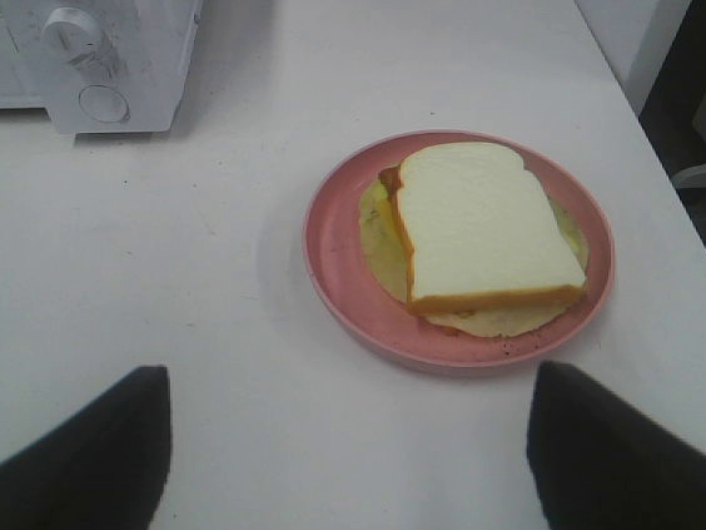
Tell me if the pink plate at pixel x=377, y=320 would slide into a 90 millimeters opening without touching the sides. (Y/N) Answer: N
